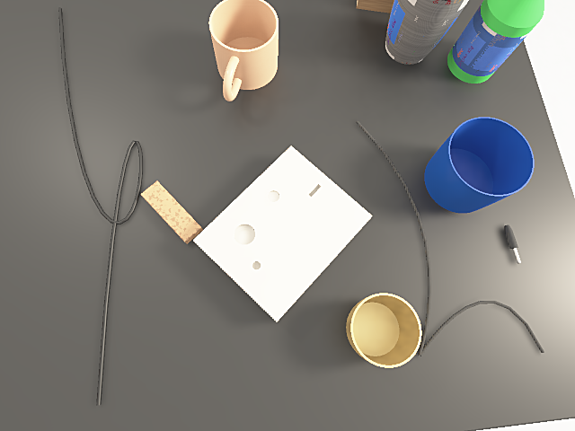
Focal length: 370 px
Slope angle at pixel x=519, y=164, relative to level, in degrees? 89 degrees
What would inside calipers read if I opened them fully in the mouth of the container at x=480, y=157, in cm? 8.7 cm
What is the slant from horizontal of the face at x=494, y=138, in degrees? 88 degrees
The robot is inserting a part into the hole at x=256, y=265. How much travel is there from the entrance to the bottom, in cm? 0.5 cm
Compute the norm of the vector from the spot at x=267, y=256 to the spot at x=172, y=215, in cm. 12.0 cm
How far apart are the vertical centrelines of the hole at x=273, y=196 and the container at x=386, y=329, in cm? 17.7 cm
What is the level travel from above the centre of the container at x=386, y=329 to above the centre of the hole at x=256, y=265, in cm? 14.1 cm
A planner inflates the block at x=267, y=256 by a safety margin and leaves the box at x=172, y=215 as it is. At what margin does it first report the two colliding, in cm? 1.0 cm
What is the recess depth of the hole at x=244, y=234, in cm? 0.7 cm
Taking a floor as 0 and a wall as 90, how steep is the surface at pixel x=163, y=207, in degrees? 0 degrees
